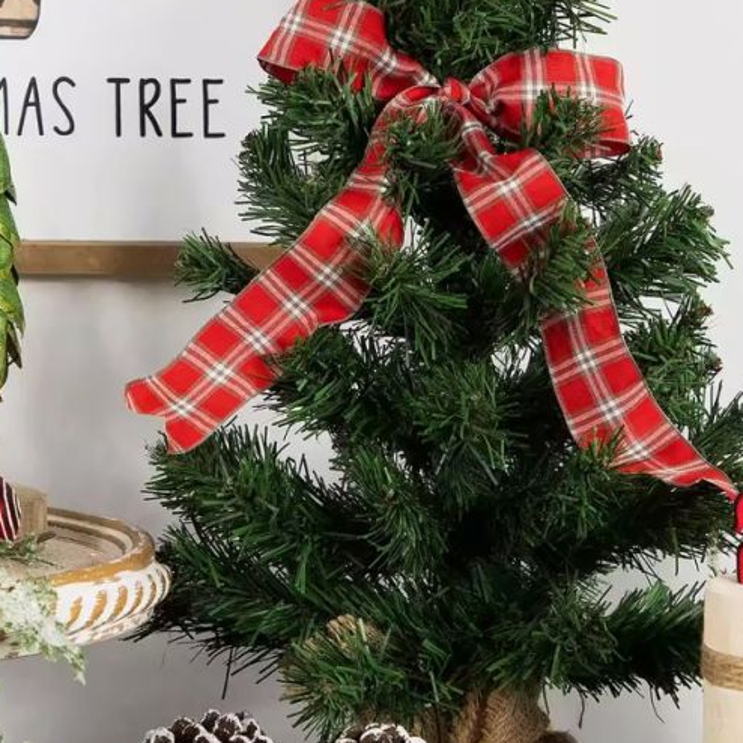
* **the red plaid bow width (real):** 0.9 feet
